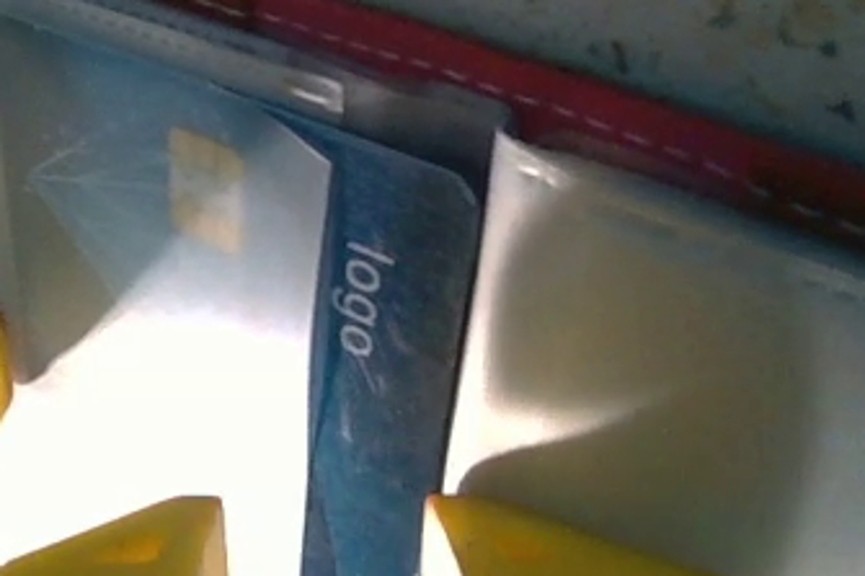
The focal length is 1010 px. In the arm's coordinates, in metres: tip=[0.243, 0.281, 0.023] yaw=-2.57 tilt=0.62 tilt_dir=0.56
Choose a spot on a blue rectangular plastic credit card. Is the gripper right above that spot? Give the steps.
Blue rectangular plastic credit card: at (378, 316)
Going straight down, the gripper lands at: (373, 491)
Gap right in the picture ≈ 0.000 m
Gap up in the picture ≈ 0.021 m
Picture right, in the arm's axes = (cos(yaw), sin(yaw)) = (cos(-2.57), sin(-2.57)) = (-0.841, -0.541)
Picture up, in the arm's axes = (-sin(yaw), cos(yaw)) = (0.541, -0.841)
Move = gap right × picture right + gap up × picture up = 0.000 × (-0.841, -0.541) + 0.021 × (0.541, -0.841) = (0.011, -0.018) m
Target = tip + move = (0.243, 0.281) + (0.011, -0.018) = (0.254, 0.263) m
Distance to move = √(0.011² + (-0.018)²) = 0.021 m
Lined up (within 0.02 m)? 0.021 ≥ 0.02, so no
